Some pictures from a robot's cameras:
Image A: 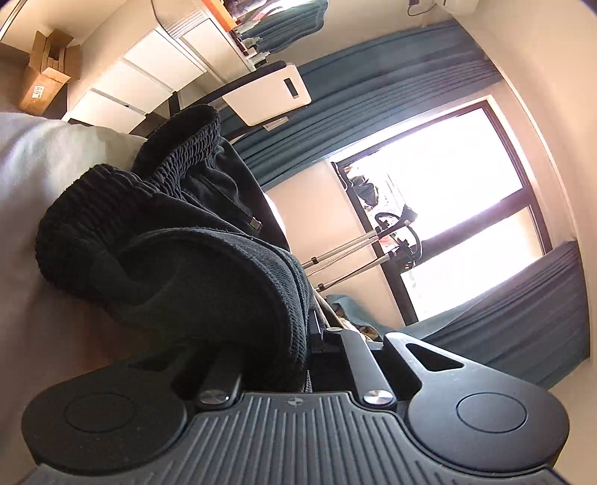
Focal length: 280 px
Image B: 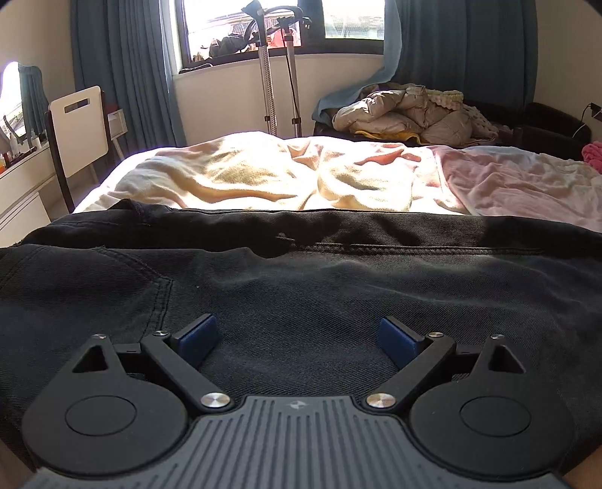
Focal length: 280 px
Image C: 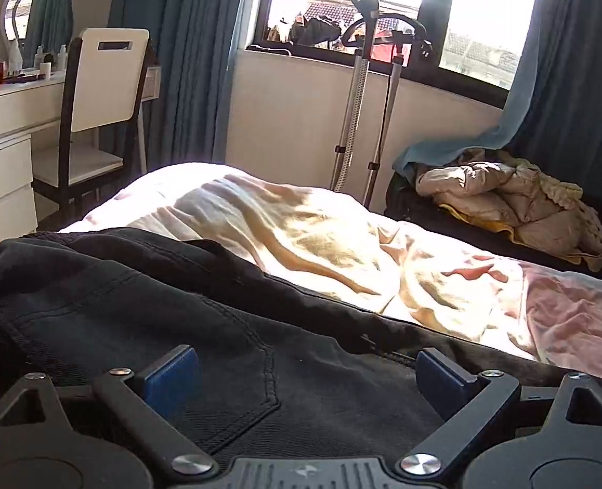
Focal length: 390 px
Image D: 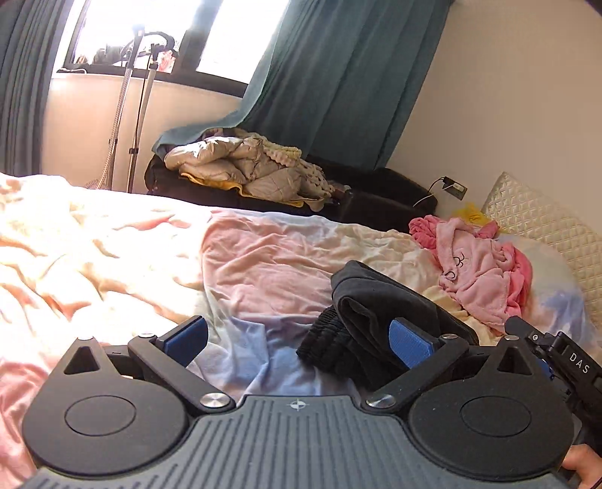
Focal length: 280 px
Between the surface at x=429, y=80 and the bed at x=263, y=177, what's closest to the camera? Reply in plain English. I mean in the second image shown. Between the surface at x=429, y=80 and the bed at x=263, y=177, the one closer to the camera is the bed at x=263, y=177.
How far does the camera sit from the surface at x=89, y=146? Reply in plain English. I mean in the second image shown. The camera depth at the surface at x=89, y=146 is 0.92 metres.
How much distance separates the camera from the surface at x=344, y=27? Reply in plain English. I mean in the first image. Looking through the camera, the surface at x=344, y=27 is about 1.37 metres away.
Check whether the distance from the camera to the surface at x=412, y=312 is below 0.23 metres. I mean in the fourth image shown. no
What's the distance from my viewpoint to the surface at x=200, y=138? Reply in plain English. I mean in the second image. Seen from the camera, the surface at x=200, y=138 lies at a depth of 1.57 metres.
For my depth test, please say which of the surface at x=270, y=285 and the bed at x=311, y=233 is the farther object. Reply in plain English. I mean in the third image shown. Between the surface at x=270, y=285 and the bed at x=311, y=233, the one lying at greater depth is the bed at x=311, y=233.
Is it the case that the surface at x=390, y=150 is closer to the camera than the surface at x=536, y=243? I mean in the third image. no
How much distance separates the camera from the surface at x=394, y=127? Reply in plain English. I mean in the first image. The z-distance from the camera to the surface at x=394, y=127 is 1.66 metres.
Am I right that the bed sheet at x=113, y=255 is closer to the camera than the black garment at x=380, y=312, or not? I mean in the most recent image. no
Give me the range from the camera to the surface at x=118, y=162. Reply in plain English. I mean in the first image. The surface at x=118, y=162 appears at a camera distance of 0.22 metres.
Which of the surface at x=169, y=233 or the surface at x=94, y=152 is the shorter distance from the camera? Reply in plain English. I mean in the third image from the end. Between the surface at x=94, y=152 and the surface at x=169, y=233, the nearer to the camera turns out to be the surface at x=169, y=233.
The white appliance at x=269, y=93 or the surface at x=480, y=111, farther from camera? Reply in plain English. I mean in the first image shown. Comparing the surface at x=480, y=111 and the white appliance at x=269, y=93, the more distant object is the surface at x=480, y=111.
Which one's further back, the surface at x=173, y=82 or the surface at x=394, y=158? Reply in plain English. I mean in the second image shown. Of the two, the surface at x=173, y=82 and the surface at x=394, y=158, the farther is the surface at x=173, y=82.
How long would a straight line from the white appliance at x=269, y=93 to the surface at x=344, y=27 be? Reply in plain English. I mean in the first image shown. The direct distance between the white appliance at x=269, y=93 and the surface at x=344, y=27 works out to 0.91 metres.
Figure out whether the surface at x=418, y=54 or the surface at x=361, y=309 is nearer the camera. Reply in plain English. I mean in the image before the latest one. Comparing the surface at x=361, y=309 with the surface at x=418, y=54, the nearer to the camera is the surface at x=361, y=309.
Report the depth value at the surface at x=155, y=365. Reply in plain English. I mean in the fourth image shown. The surface at x=155, y=365 sits 0.07 metres from the camera.
